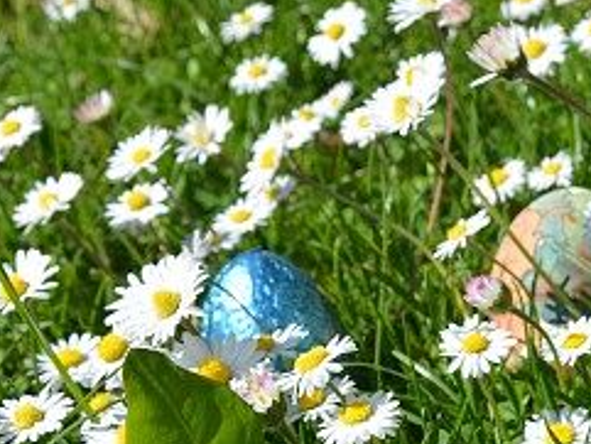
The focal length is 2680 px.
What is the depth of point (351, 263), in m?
0.640
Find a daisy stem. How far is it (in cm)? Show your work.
Location: (442, 155)
Opposite edges: (430, 236), (447, 52)
Apparent size = √((447 - 430)² + (236 - 52)²) = 185 px
True size ≈ 4.3 cm
Distance = focal length × true size / apparent size = 2680 × 4.3 / 185 = 62.3 cm
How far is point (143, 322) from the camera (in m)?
0.538
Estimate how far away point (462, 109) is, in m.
0.695
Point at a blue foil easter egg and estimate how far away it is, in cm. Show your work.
Location: (266, 302)
Opposite edges: (207, 290), (337, 322)
Apparent size = √((337 - 207)² + (322 - 290)²) = 134 px
True size ≈ 2.9 cm
Distance = focal length × true size / apparent size = 2680 × 2.9 / 134 = 58.0 cm
